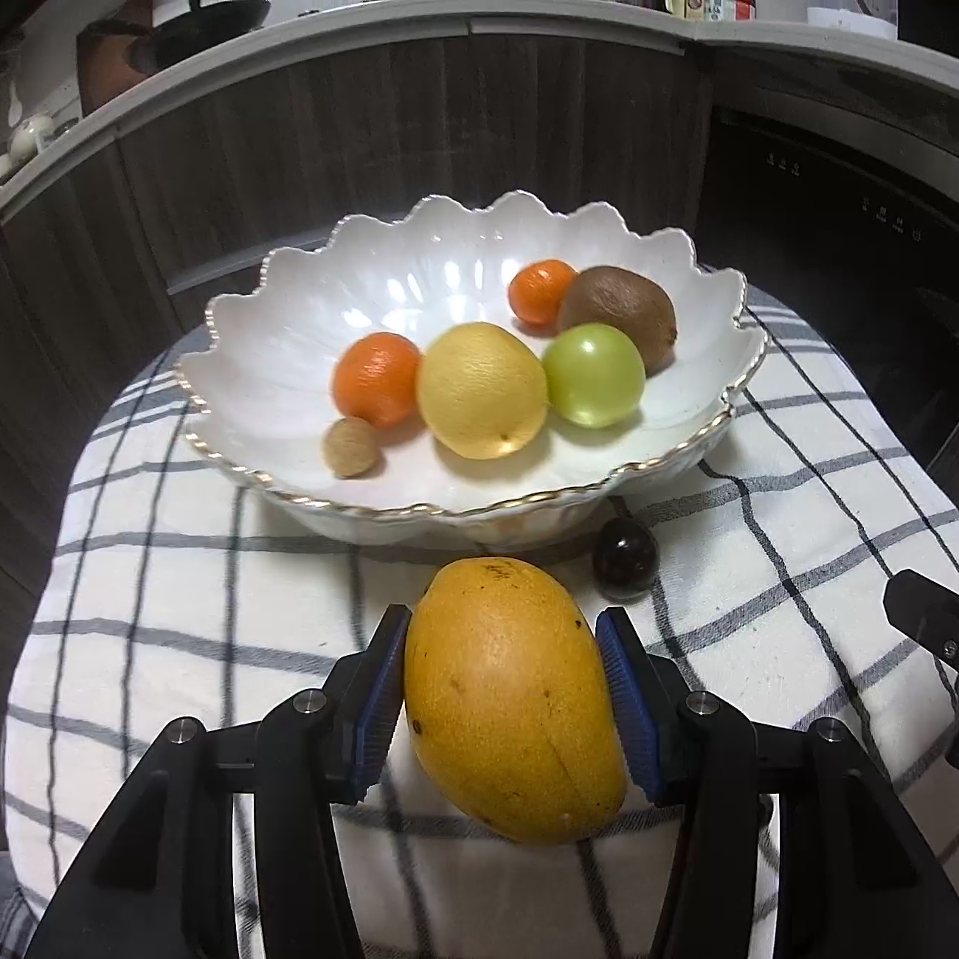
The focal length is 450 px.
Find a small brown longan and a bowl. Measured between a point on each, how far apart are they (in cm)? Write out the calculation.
Small brown longan: pixel (348, 444), depth ≈ 18.0 cm
Bowl: pixel (430, 271), depth ≈ 28.6 cm
Gap across the image ≈ 13.8 cm
Depth gap = 28.6 − 18.0 = 10.6 cm
Distance = √(gap across the image² + depth gap²) = √(13.8² + 10.6²) = 17.4 cm
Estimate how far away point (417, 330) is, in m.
0.277
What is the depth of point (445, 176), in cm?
59.0
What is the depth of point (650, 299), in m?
0.201
